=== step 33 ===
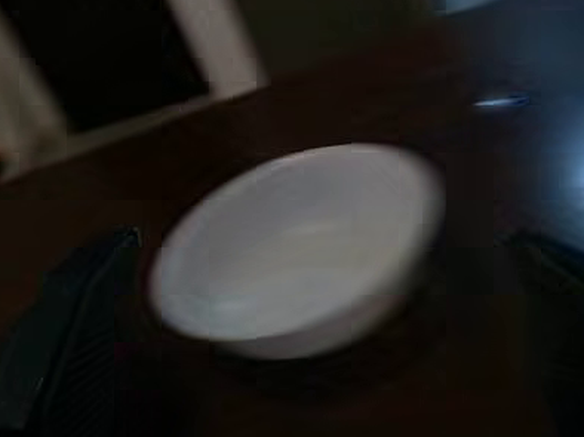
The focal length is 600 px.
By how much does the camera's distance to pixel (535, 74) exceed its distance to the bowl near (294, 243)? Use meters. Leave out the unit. 0.073
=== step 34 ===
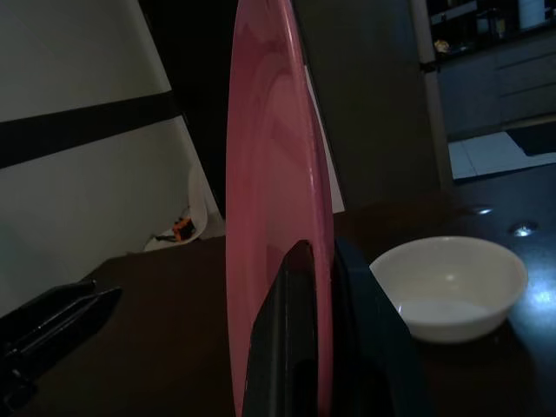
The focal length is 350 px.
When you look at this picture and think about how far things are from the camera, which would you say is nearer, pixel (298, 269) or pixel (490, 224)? pixel (298, 269)
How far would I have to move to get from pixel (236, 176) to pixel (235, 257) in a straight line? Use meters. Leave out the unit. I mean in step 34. 0.048
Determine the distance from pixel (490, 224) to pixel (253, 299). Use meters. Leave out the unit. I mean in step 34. 0.449
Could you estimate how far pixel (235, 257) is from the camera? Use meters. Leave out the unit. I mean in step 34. 0.210
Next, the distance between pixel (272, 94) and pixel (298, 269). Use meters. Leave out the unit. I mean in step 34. 0.099
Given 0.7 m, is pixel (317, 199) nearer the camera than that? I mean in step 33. yep
